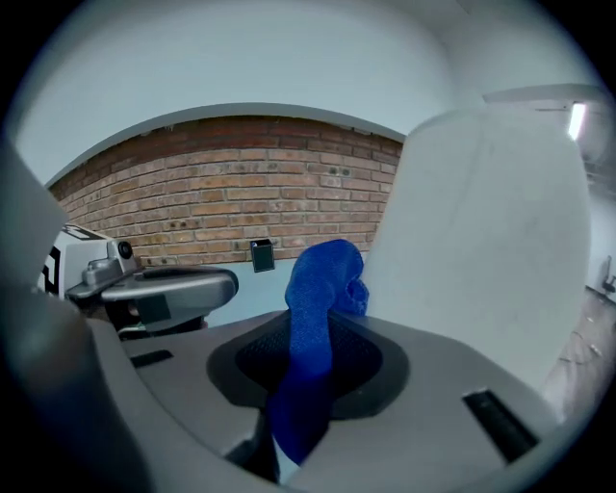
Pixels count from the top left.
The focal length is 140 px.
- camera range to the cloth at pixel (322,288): 105 millimetres
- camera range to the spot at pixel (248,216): 640 millimetres
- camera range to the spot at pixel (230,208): 608 millimetres
